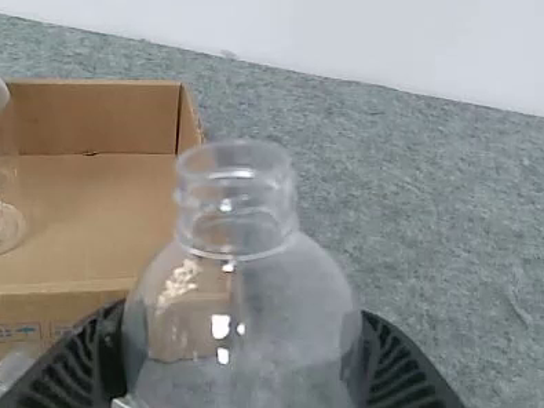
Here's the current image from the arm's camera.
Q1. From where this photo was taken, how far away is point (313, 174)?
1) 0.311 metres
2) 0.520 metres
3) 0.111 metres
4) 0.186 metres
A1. 2

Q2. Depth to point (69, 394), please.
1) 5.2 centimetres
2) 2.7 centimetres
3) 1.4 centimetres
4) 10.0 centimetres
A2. 4

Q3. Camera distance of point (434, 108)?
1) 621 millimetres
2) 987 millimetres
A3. 1

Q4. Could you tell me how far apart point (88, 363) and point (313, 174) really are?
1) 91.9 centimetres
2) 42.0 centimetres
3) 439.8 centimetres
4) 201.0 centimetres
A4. 2

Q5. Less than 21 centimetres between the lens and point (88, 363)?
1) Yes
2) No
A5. 1

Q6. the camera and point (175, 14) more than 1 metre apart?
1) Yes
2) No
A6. 2

